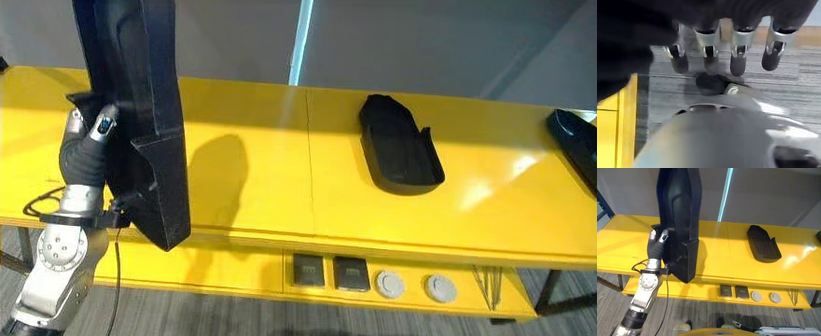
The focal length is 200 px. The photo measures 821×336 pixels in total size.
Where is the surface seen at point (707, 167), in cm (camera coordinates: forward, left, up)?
(8.8, 0.1, -3.6)

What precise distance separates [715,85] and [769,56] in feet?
1.43

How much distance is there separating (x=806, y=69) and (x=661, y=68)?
0.45m

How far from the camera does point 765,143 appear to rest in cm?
12.0

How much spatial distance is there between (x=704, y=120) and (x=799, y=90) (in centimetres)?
58.5

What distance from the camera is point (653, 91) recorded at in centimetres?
61.9

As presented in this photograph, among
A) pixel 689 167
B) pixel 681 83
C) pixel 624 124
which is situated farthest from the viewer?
pixel 681 83

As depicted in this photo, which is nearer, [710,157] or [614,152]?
[710,157]

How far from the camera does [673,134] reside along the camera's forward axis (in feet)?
0.36

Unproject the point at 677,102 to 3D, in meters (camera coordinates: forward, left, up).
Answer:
(0.612, 0.093, -0.056)

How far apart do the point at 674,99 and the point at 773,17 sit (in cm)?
53.0

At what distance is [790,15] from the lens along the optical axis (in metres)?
0.10

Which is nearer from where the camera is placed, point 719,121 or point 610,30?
point 610,30

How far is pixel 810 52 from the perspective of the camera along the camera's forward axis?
0.64 meters

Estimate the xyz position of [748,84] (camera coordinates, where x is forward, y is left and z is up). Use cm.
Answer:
(64.7, -12.8, -0.4)

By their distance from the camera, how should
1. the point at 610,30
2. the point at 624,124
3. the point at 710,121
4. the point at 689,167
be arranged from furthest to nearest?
1. the point at 624,124
2. the point at 710,121
3. the point at 689,167
4. the point at 610,30

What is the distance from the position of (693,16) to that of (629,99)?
1.314 feet

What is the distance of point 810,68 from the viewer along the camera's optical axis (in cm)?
63.7

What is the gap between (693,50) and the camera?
0.61 metres

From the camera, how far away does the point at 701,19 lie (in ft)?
0.28

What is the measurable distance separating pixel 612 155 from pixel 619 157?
0.053 ft

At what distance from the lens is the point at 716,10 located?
8.7 centimetres

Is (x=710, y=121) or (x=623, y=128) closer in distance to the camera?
(x=710, y=121)
